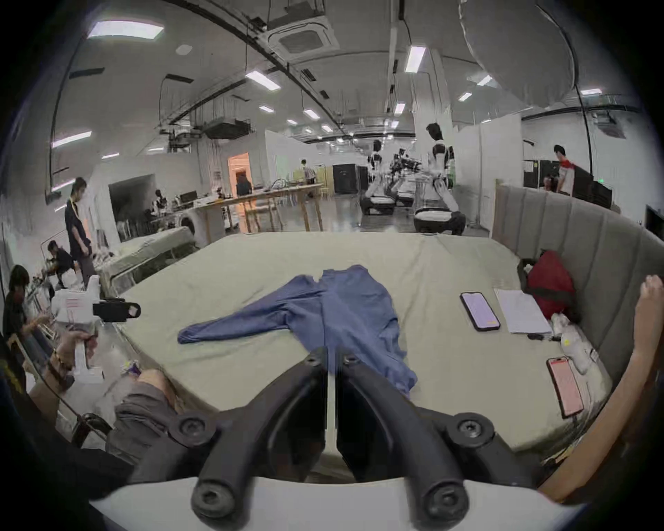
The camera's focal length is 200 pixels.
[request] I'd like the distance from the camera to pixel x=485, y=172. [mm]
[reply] 2229
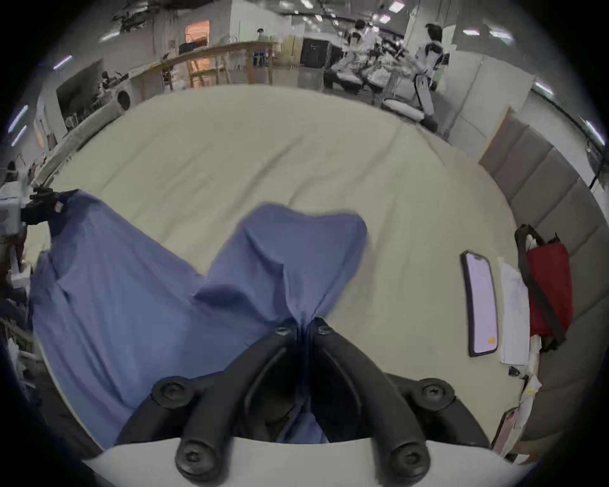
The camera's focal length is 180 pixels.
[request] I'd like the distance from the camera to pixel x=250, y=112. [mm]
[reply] 373
